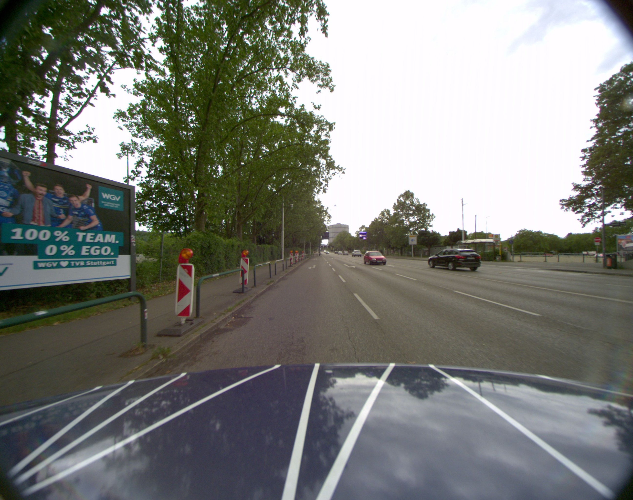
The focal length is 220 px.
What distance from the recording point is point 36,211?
4744 millimetres

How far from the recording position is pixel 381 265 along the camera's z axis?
22.1 meters

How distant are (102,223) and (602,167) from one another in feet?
101

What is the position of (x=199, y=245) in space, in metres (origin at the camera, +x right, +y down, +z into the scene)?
(-6.12, -0.35, 11.52)

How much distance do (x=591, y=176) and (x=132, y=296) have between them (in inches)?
1178

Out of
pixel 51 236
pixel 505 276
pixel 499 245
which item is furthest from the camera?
pixel 499 245

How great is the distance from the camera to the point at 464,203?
32.4 metres

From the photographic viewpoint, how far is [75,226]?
5318 millimetres

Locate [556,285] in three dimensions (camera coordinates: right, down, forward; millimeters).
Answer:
(10260, 1402, 9535)

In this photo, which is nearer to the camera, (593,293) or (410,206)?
(593,293)

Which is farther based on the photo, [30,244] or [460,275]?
[460,275]

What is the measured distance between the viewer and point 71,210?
5.28 metres

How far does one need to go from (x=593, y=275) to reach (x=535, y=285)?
26.7ft

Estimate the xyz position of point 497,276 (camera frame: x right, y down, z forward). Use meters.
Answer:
(9.94, 1.36, 12.31)

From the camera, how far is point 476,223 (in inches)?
1275

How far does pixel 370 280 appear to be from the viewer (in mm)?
11775

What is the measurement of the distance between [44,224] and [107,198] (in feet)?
4.69

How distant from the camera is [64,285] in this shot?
5.15 metres

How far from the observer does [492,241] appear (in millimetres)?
27011

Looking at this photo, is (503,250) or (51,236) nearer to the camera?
(51,236)

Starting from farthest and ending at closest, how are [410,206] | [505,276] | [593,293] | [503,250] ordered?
[410,206]
[503,250]
[505,276]
[593,293]

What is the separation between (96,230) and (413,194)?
50.4 meters

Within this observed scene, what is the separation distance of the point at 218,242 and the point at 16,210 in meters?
8.98
